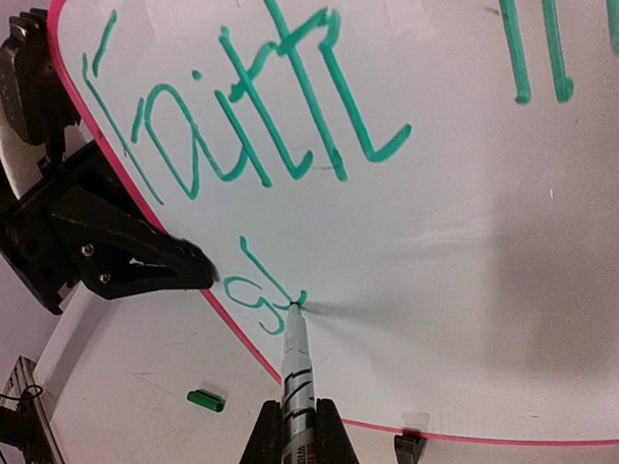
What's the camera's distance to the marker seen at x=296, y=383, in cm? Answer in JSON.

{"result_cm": 9.8}

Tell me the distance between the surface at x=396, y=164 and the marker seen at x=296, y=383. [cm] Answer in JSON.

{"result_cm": 6.9}

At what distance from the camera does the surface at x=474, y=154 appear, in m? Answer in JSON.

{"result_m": 0.077}

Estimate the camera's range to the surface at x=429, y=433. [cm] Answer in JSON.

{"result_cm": 18.6}

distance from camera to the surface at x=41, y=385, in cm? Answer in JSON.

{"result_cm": 48.1}

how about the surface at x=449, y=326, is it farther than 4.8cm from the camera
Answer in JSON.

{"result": true}

